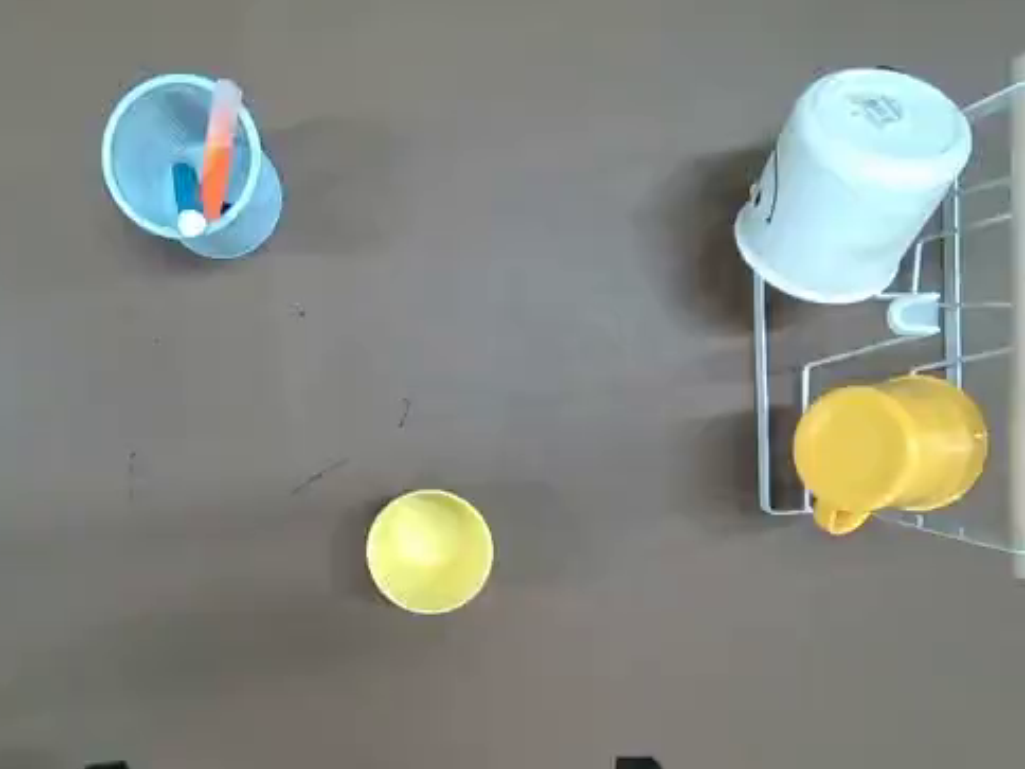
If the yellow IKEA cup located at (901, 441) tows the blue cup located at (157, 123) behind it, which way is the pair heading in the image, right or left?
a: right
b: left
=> a
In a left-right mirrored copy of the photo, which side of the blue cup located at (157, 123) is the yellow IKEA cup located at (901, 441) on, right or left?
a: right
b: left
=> b
